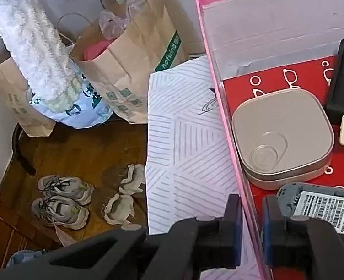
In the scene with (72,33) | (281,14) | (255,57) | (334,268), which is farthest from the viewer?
(72,33)

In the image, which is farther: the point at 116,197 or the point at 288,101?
the point at 116,197

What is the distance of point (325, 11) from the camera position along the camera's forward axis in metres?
0.28

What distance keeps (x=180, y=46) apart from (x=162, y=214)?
34.34 inches

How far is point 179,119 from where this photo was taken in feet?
1.09

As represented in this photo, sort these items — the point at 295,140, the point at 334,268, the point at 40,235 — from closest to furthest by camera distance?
1. the point at 334,268
2. the point at 295,140
3. the point at 40,235

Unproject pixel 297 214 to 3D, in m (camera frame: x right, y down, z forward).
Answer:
(0.086, 0.053, 0.224)

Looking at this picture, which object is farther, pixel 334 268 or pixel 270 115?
pixel 270 115

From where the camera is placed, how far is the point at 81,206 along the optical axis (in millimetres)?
1121

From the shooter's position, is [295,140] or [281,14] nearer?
[295,140]

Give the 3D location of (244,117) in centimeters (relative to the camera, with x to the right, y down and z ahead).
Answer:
(5.7, -1.8, 26.6)

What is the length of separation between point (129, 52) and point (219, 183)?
694mm

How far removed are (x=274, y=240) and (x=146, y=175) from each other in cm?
21.5

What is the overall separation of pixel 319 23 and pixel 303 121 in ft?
0.36

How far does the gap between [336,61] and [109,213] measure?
0.93m

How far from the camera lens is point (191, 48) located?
128.0cm

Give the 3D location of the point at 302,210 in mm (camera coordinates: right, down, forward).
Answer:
(90, 51, 224)

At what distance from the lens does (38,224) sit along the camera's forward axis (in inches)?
45.16

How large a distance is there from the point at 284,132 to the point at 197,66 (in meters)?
0.16

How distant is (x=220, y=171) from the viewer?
28.1 centimetres

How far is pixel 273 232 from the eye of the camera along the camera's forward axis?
103 millimetres

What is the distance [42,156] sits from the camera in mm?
1369

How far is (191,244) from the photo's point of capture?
0.09 meters
